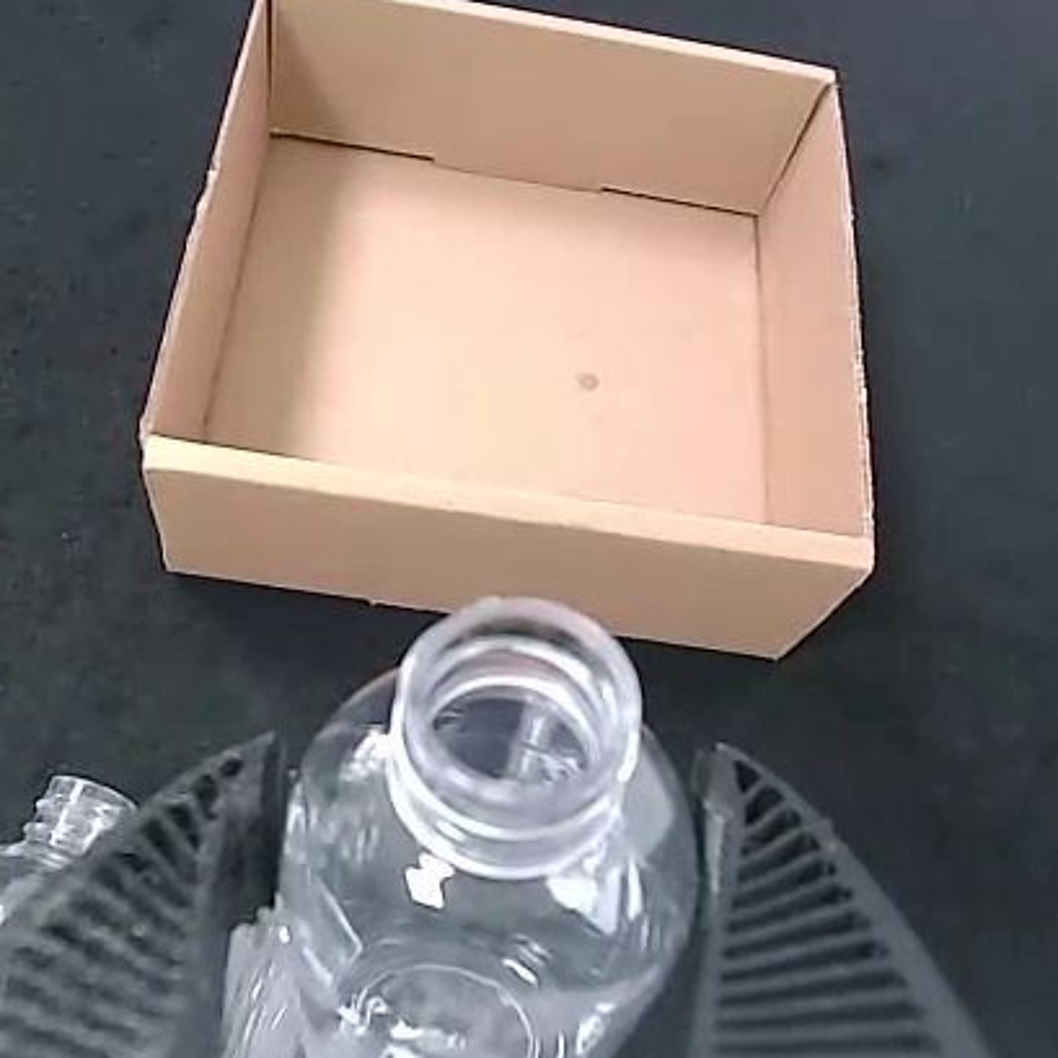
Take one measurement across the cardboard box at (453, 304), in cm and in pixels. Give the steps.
True size ≈ 14.9 cm
Opposite edges: (182, 264), (860, 366)
Size in the image = √((860 - 182)² + (366 - 264)²) = 686 px
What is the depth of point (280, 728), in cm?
26.6
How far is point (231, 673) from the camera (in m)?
0.27
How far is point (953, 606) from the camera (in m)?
0.29
